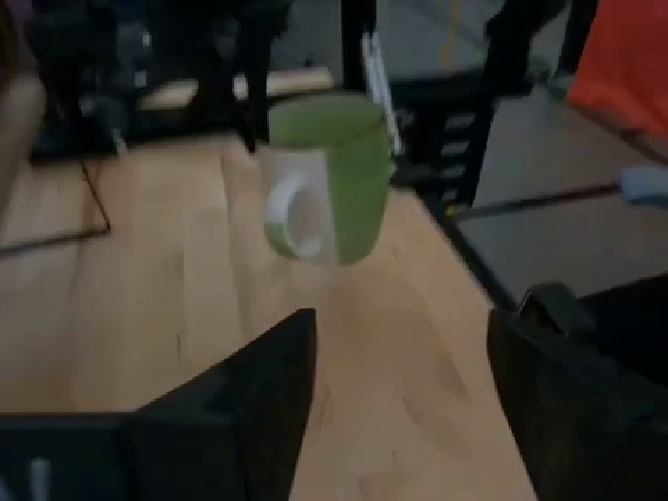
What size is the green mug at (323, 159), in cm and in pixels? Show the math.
True size ≈ 11.9 cm
Opposite edges: (317, 95), (335, 264)
Apparent size = √((335 - 317)² + (264 - 95)²) = 170 px
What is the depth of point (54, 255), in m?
0.41
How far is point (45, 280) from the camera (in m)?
0.38
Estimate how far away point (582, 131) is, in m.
2.28
